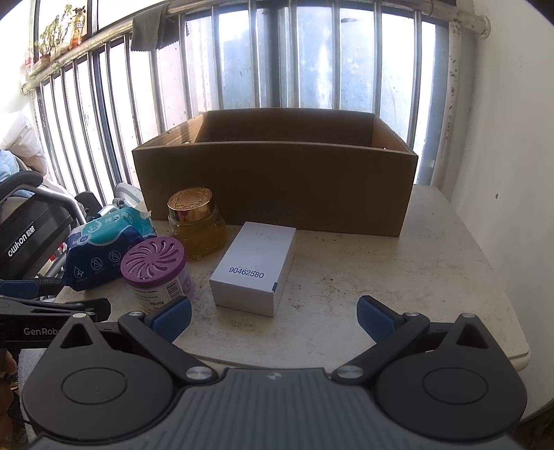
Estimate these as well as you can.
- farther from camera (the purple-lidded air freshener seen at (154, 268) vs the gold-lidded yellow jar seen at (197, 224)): The gold-lidded yellow jar.
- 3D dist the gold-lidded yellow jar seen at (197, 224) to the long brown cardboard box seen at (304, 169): 137 mm.
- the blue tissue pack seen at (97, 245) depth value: 241 mm.
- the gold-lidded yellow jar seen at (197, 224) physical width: 60 mm.
